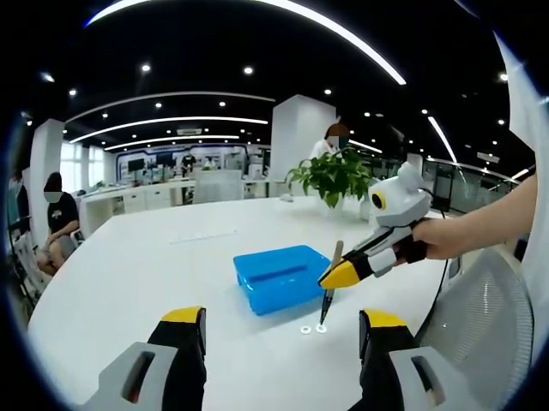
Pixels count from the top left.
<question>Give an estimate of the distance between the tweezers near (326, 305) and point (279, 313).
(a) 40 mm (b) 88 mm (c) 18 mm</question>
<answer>(b) 88 mm</answer>
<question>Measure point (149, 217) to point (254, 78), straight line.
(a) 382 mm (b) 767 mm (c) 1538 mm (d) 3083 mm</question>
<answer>(d) 3083 mm</answer>
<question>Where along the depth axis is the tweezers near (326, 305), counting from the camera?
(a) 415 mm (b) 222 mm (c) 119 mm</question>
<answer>(b) 222 mm</answer>
